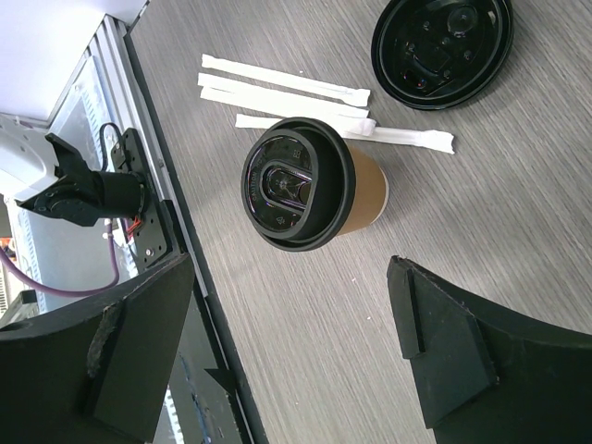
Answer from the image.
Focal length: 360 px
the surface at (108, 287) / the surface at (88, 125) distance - 278 mm.
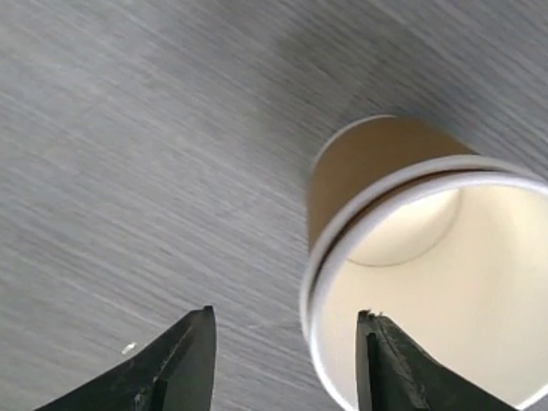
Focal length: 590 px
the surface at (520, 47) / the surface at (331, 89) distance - 78 mm.
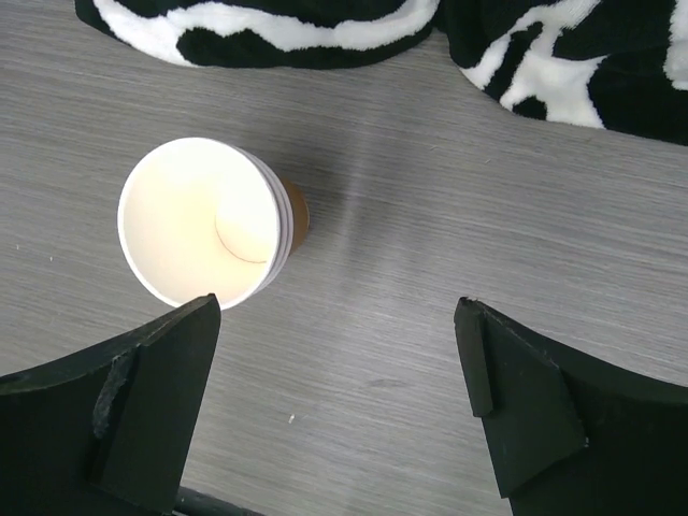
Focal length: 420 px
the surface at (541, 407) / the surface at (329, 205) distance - 246 mm.
